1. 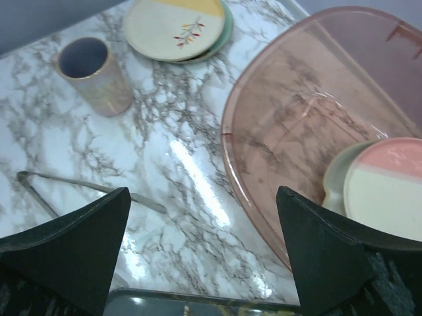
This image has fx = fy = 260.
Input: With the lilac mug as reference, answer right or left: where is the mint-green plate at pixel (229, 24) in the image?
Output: right
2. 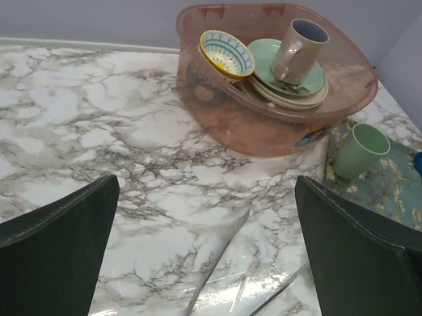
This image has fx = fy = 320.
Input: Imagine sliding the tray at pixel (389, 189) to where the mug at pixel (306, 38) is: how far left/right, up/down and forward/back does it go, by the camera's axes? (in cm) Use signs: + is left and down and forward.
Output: +18.3, -32.2, -1.3
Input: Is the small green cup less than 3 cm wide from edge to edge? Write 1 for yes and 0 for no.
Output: 0
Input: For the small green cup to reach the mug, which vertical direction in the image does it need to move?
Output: up
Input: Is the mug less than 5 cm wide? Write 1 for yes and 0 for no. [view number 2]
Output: 0
